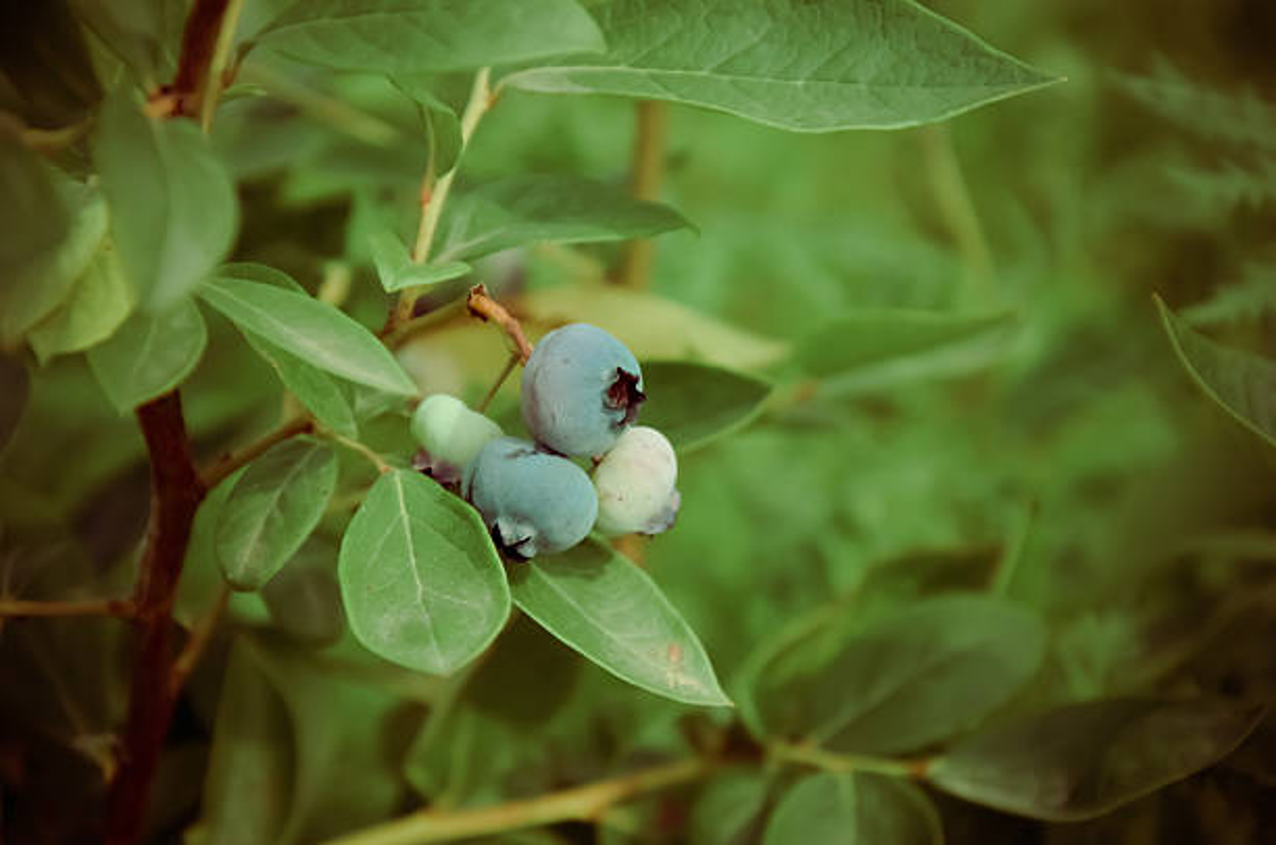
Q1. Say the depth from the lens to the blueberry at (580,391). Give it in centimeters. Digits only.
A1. 18.4

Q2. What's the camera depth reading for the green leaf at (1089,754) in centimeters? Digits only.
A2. 22.7

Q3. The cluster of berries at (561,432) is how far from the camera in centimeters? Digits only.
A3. 18.6

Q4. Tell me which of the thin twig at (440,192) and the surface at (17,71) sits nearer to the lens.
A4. surface at (17,71)

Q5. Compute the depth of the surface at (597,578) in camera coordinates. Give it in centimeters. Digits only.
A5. 19.6

